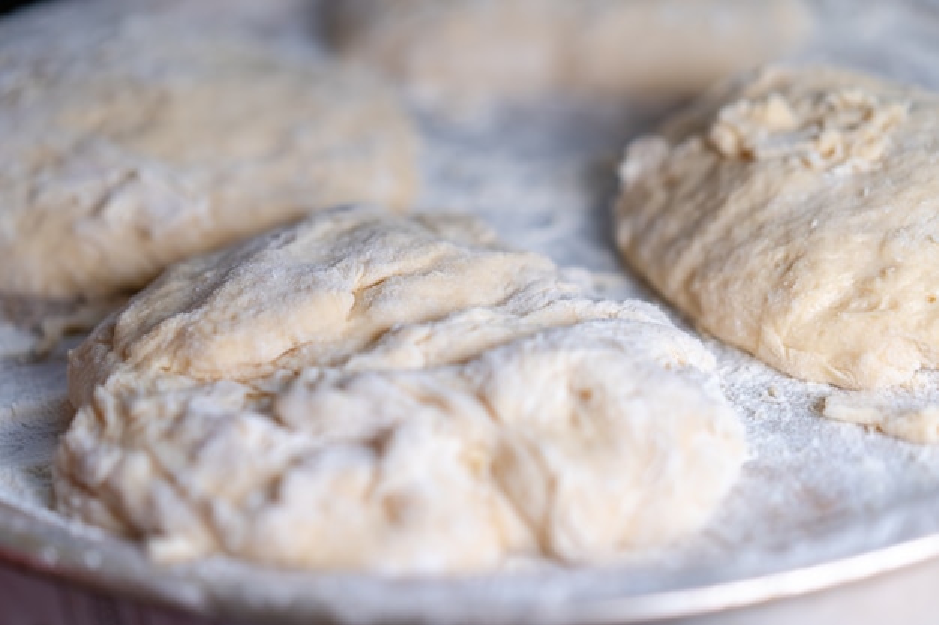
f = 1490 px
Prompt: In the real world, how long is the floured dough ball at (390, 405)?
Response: 12.0 cm

